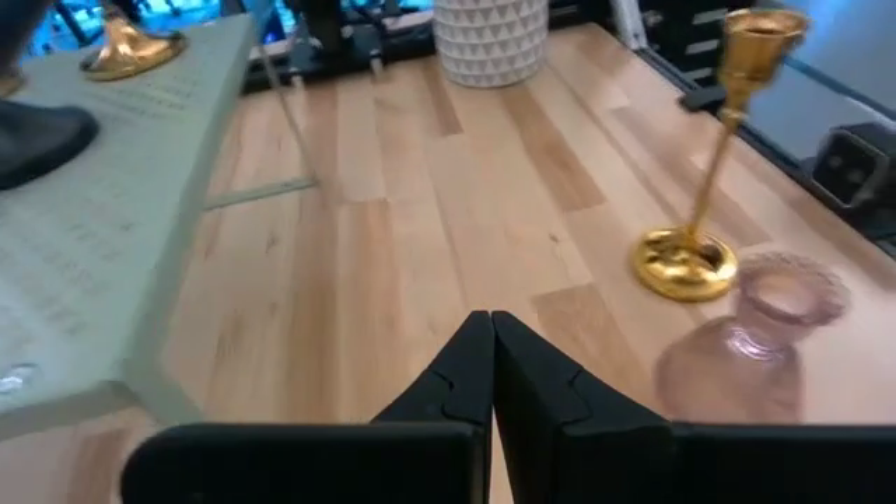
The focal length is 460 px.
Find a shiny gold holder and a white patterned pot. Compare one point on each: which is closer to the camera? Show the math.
Shiny gold holder: pixel (682, 259), depth ≈ 29.9 cm
White patterned pot: pixel (490, 30), depth ≈ 48.6 cm
Depths: 29.9 < 48.6
Answer: shiny gold holder
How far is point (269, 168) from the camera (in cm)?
47.9
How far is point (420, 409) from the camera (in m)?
0.061
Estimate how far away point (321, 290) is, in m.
0.344
